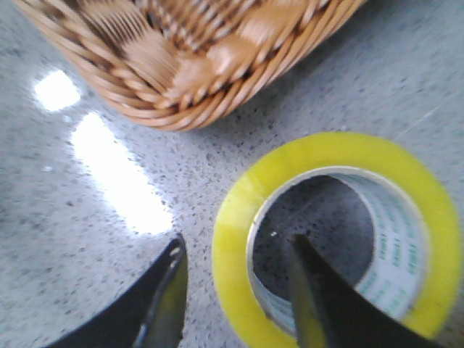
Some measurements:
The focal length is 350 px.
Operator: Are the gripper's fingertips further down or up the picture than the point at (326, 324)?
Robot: Up.
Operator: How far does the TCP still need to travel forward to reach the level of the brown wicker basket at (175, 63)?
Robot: 0.075 meters.
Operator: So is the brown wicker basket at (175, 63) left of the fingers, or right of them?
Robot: Left.
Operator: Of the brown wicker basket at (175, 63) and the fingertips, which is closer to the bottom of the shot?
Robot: The fingertips.
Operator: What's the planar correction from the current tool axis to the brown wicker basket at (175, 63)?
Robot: 0.028 meters to the left, then 0.058 meters up.
